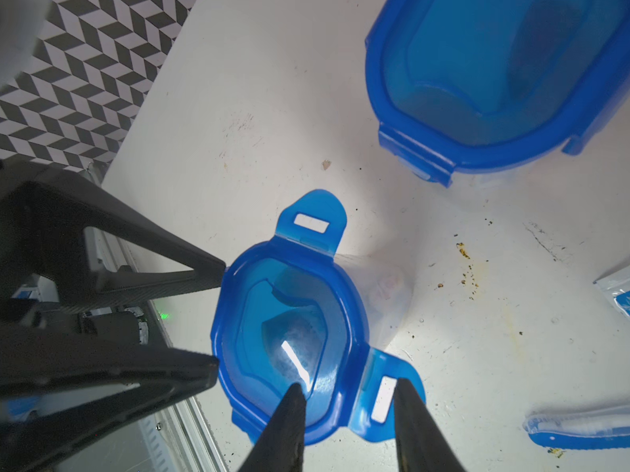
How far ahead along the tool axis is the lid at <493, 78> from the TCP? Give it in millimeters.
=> 43
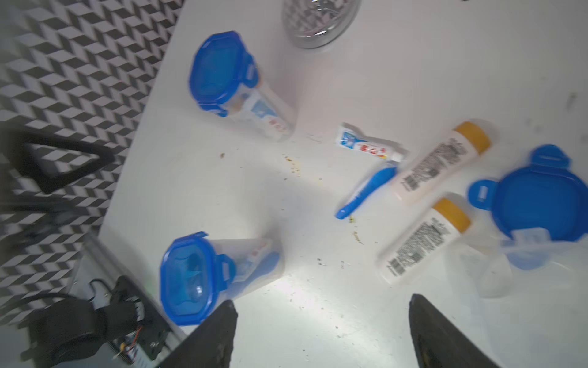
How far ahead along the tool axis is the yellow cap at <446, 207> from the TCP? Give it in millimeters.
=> 153
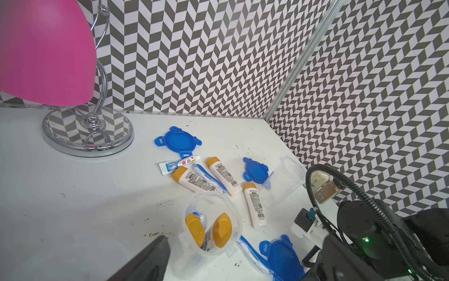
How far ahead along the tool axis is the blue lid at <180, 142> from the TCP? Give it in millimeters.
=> 350
